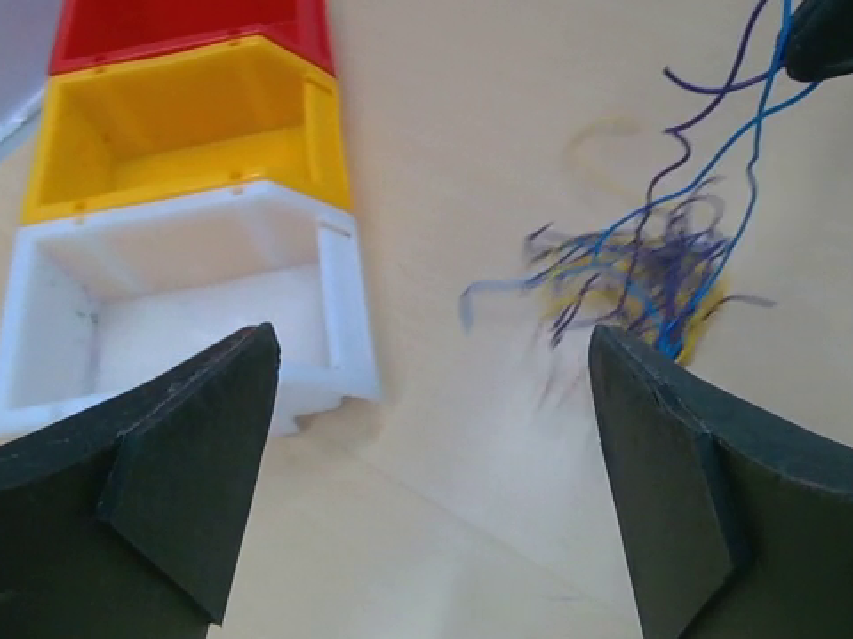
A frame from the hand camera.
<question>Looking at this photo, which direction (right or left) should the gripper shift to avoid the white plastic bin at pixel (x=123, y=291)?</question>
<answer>Right</answer>
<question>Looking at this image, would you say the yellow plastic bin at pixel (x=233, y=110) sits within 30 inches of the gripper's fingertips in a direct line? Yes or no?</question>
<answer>Yes</answer>
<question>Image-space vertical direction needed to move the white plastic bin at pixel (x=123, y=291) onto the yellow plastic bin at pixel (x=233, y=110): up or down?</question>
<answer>Up</answer>
